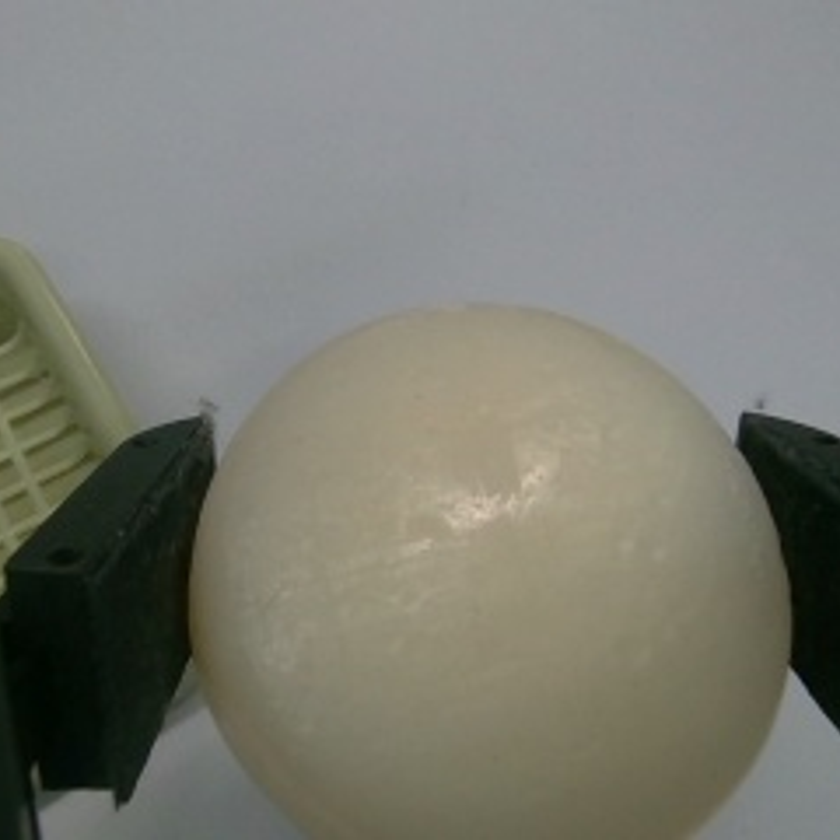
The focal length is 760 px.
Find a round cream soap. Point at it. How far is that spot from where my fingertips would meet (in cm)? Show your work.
Where the fingertips would meet: pixel (460, 470), depth ≈ 11.4 cm
Round cream soap: pixel (491, 621), depth ≈ 6.9 cm
Ahead = object depth - fingertip depth = 6.9 - 11.4 = -4.5 cm
Right of the fingertips ≈ -0.1 cm
Down from the fingertips ≈ 1.1 cm
Distance = √(ahead² + right² + down²) = √((-4.5)² + (-0.1)² + 1.1²) = 4.6 cm
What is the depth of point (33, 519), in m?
0.17
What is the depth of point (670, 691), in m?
0.07
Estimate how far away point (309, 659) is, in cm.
7.1
